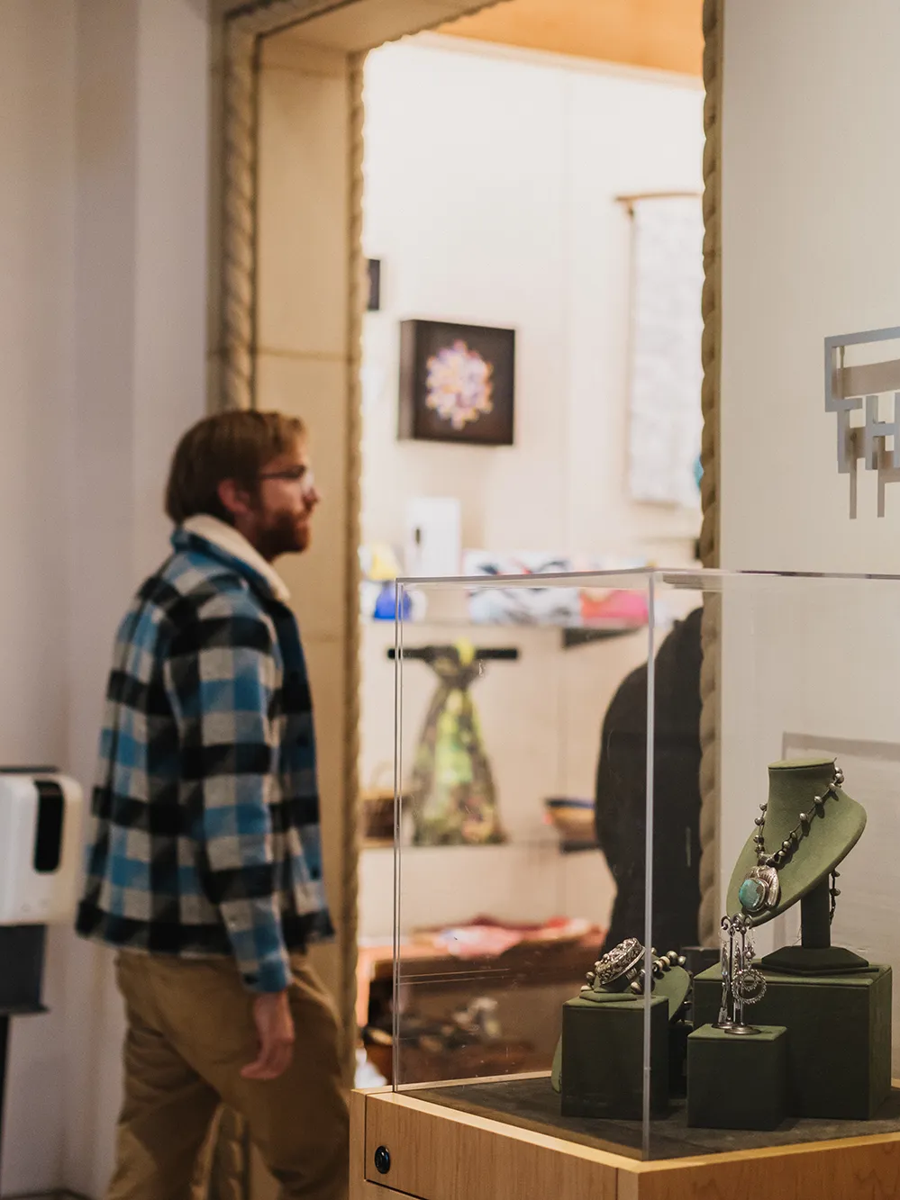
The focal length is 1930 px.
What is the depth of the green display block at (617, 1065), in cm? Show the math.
Edge pixels: (615, 1000), (614, 1118)
True size ≈ 11.3 cm
Size in the image = √((615 − 614)² + (1118 − 1000)²) = 118 px
Depth = focal length × true size / size in the image = 1930 × 11.3 / 118 = 184.8 cm
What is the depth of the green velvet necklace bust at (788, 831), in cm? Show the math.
Edge pixels: (818, 757), (758, 926)
True size ≈ 18.0 cm
Size in the image = √((818 − 758)² + (926 − 757)²) = 179 px
Depth = focal length × true size / size in the image = 1930 × 18.0 / 179 = 194.1 cm
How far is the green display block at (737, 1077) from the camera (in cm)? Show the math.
Edge pixels: (753, 1026), (753, 1130)
True size ≈ 9.8 cm
Size in the image = 1130 − 1026 = 104 px
Depth = focal length × true size / size in the image = 1930 × 9.8 / 104 = 181.9 cm
